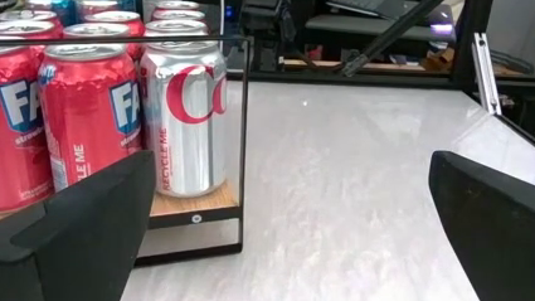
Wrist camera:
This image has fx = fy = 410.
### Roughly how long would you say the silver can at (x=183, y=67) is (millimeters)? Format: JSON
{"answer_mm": 120}

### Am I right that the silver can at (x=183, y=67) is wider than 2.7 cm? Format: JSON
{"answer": true}

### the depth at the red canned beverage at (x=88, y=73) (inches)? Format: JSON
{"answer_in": 10.2}

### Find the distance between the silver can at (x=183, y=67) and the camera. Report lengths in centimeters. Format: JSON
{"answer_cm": 28.2}

